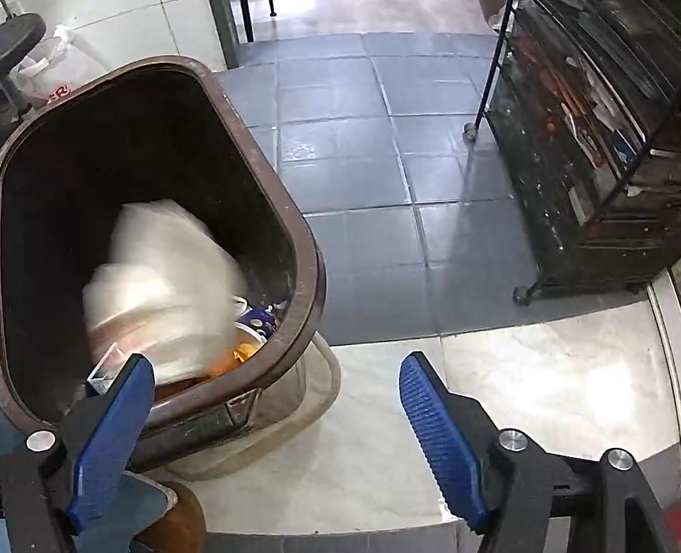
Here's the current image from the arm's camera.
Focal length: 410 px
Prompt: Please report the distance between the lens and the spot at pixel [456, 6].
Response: 64 in

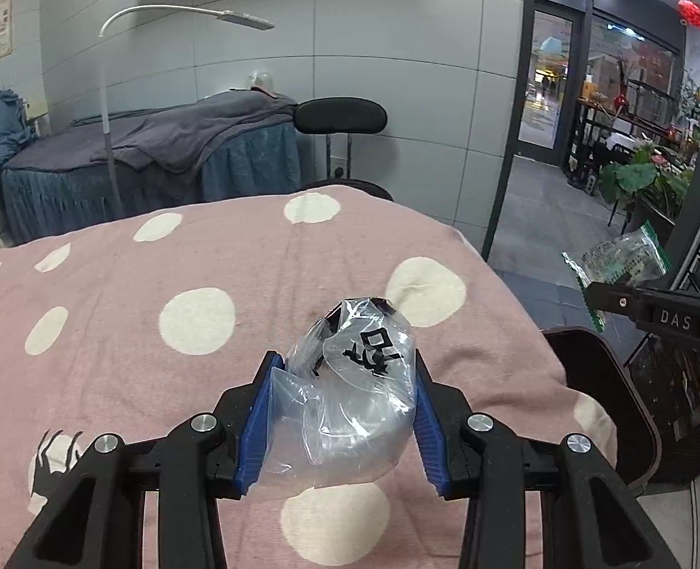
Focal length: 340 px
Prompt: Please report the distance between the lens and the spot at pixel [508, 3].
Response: 29 in

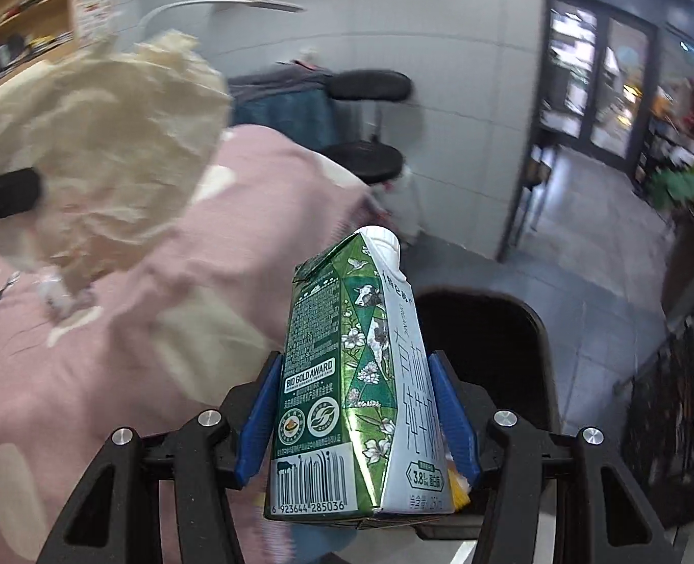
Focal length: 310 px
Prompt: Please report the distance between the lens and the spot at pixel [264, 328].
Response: 8 in

